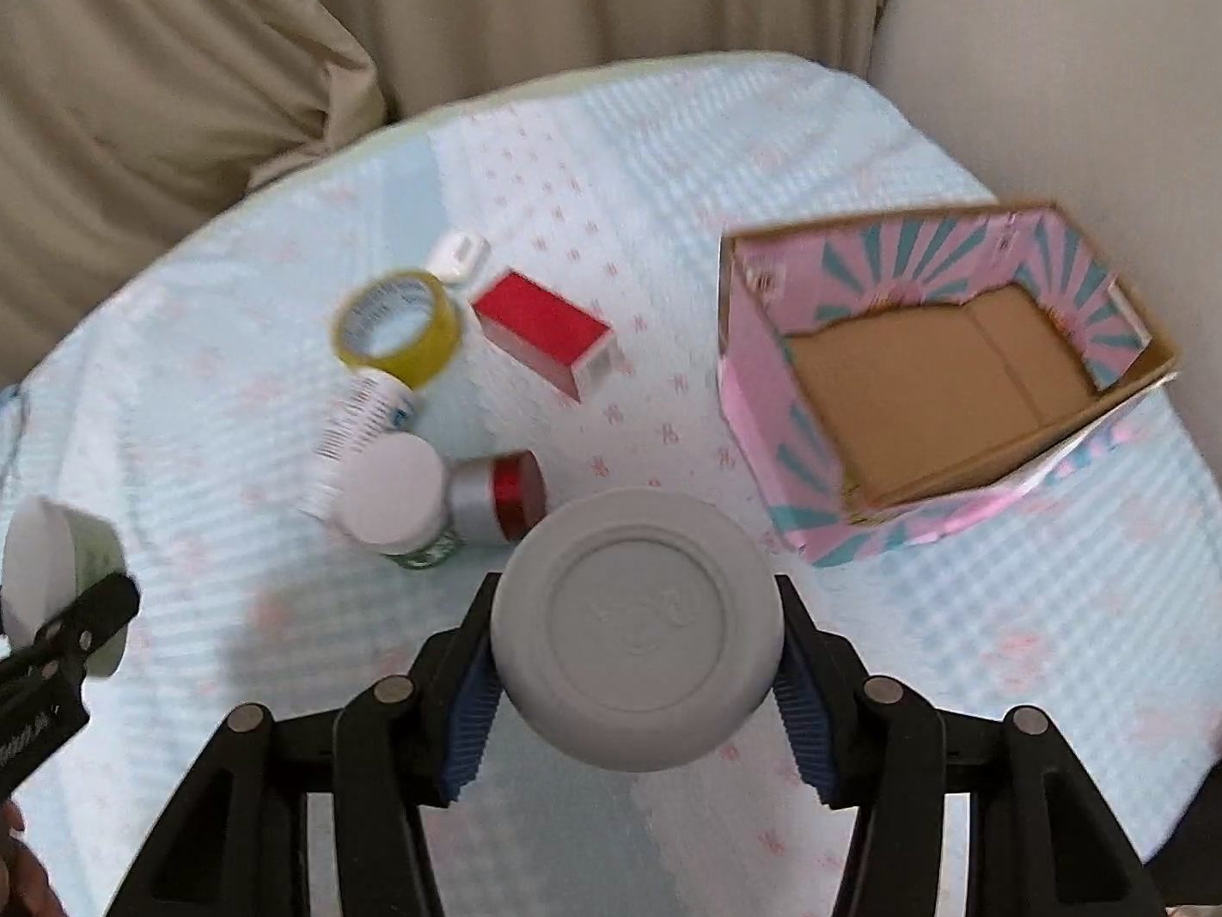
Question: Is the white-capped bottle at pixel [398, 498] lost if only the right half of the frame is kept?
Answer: yes

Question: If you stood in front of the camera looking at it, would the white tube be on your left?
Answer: no

